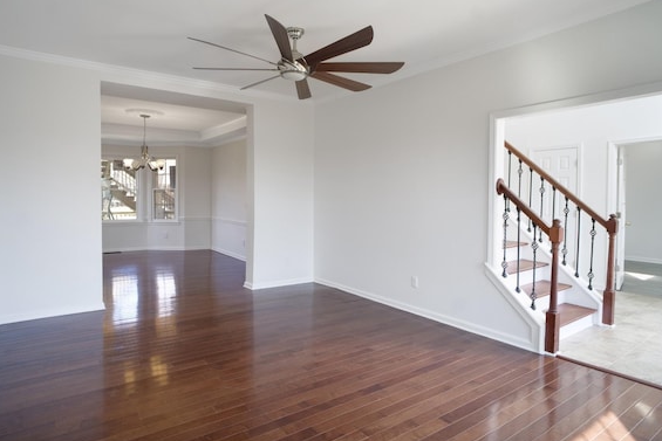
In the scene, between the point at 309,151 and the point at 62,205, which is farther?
the point at 309,151

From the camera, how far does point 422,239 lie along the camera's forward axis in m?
4.73

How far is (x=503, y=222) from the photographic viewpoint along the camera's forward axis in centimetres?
433

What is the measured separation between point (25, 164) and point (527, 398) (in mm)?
5037

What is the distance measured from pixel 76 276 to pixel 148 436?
3030mm

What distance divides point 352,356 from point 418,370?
1.87 feet

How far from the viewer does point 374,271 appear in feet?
17.7

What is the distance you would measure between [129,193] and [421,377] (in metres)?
9.03

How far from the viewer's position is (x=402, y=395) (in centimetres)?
279

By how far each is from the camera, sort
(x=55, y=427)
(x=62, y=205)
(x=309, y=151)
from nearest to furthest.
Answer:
1. (x=55, y=427)
2. (x=62, y=205)
3. (x=309, y=151)

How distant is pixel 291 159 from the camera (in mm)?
6203

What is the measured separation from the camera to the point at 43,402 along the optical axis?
8.39 ft

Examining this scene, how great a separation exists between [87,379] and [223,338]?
3.95 ft

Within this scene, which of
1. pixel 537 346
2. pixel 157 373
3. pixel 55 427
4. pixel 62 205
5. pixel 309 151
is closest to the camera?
pixel 55 427

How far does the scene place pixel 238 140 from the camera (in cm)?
899

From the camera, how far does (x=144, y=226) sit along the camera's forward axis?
9.97 meters

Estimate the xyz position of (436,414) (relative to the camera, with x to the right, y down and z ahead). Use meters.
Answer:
(0.65, 1.20, 2.56)

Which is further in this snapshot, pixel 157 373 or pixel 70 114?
pixel 70 114

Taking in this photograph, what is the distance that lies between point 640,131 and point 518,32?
304 cm

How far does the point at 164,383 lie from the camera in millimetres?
2902

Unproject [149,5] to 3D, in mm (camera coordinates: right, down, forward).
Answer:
(-1423, -1685, 3195)

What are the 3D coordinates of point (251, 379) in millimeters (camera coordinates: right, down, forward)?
(-587, 1169, 2985)

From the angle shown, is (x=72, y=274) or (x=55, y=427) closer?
(x=55, y=427)
